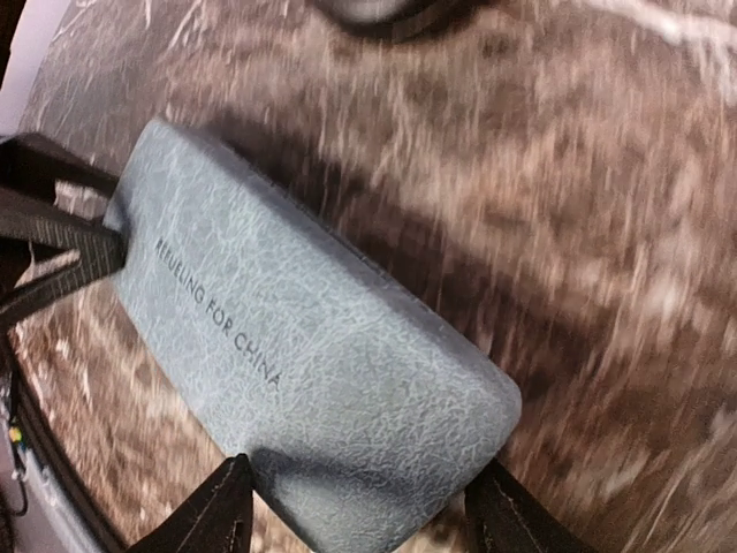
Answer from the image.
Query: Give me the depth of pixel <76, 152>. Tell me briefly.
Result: Pixel <76, 152> is at a depth of 10 in.
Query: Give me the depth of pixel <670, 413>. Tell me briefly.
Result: Pixel <670, 413> is at a depth of 3 in.
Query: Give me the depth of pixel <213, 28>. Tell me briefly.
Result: Pixel <213, 28> is at a depth of 7 in.
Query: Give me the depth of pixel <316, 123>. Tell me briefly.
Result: Pixel <316, 123> is at a depth of 5 in.
